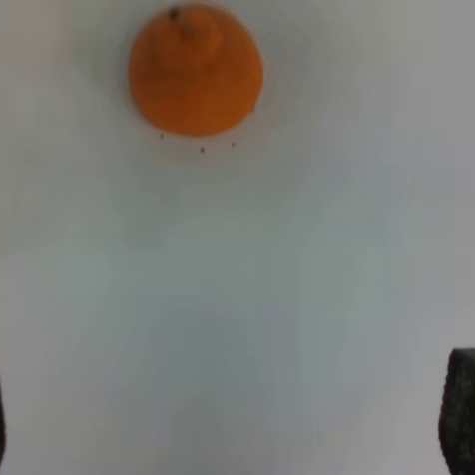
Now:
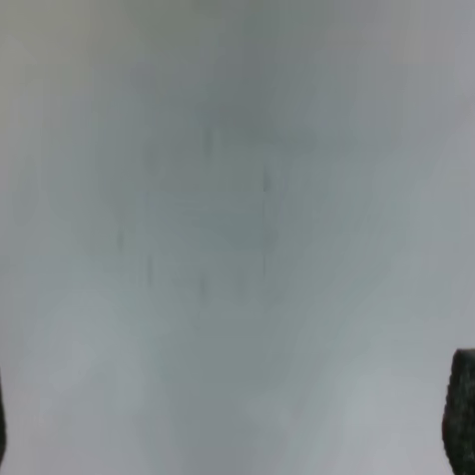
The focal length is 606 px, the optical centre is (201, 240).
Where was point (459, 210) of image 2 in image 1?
[390, 88]
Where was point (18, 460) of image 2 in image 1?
[23, 287]
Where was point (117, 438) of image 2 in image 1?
[115, 267]
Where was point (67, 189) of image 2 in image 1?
[91, 66]
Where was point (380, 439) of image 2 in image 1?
[346, 270]
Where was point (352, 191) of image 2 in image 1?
[309, 73]
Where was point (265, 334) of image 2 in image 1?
[246, 180]
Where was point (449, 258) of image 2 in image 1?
[387, 123]
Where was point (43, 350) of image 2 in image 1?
[58, 189]
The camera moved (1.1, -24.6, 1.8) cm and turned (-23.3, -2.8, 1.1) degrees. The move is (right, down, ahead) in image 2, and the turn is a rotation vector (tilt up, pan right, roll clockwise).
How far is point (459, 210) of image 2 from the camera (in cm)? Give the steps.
In image 1: (390, 88)
Lens distortion: small
With the camera's turn undone = (390, 88) rotated by (23.3, 2.8, -1.1) degrees = (464, -235)
Parallax in y = -235 - 210 = -445 px
Pixels from centre = -235 - 240 = -475 px
Depth = (focal length · move down - pixels from centre · move ahead) / parallax = (606 · (-24.6) - (-475) · 1.8) / (-445) = (-14907.6 - (-855)) / (-445) = -14052.6 / (-445) = 31.6 cm
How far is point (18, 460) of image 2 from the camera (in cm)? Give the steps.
In image 1: (23, 287)
Lens distortion: small
With the camera's turn undone = (23, 287) rotated by (23.3, 2.8, -1.1) degrees = (45, 37)
Parallax in y = 37 - 460 = -423 px
Pixels from centre = 37 - 240 = -203 px
Depth = (focal length · move down - pixels from centre · move ahead) / parallax = (606 · (-24.6) - (-203) · 1.8) / (-423) = (-14907.6 - (-365.4)) / (-423) = -14542.2 / (-423) = 34.4 cm
